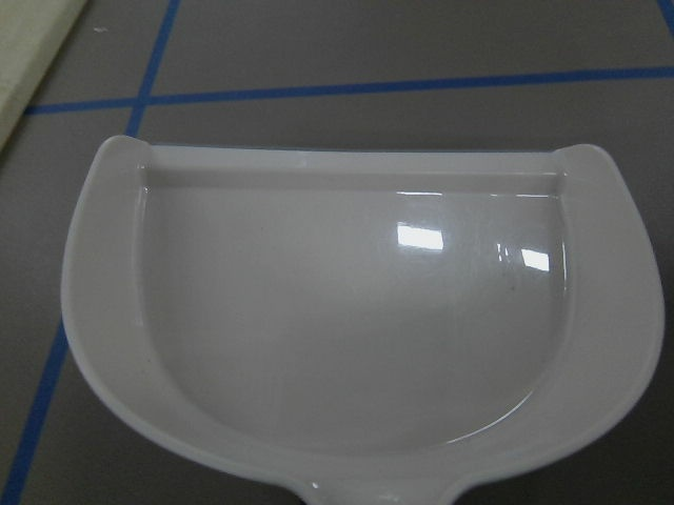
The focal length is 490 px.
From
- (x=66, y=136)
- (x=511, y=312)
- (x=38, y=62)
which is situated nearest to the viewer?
(x=511, y=312)

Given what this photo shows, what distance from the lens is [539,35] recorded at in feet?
1.182

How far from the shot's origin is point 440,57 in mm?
359

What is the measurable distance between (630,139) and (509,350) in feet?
0.565

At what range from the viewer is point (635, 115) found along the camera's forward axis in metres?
0.316

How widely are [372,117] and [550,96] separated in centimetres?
12.1

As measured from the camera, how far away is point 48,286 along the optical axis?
30.1 cm

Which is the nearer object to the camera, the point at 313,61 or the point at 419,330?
the point at 419,330

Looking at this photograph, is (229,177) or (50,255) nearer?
(229,177)

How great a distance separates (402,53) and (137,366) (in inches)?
11.18

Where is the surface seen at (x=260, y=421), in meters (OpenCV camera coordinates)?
(-0.035, 0.077, 0.226)

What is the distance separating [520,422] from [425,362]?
4.8 centimetres

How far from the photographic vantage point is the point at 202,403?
230mm

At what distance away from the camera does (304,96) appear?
35.5 cm

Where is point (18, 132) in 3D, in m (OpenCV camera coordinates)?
(-0.243, -0.094, 0.371)

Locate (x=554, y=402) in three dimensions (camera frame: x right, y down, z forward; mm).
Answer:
(95, 64, 212)

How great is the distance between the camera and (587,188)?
0.262 meters

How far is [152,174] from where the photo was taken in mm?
275

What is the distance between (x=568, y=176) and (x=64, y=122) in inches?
13.94

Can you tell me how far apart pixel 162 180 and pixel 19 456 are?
16.3cm

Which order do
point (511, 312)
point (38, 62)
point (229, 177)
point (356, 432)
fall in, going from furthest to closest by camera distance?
point (38, 62) > point (229, 177) > point (511, 312) > point (356, 432)

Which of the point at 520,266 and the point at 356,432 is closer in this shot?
the point at 356,432

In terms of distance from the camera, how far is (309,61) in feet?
1.220
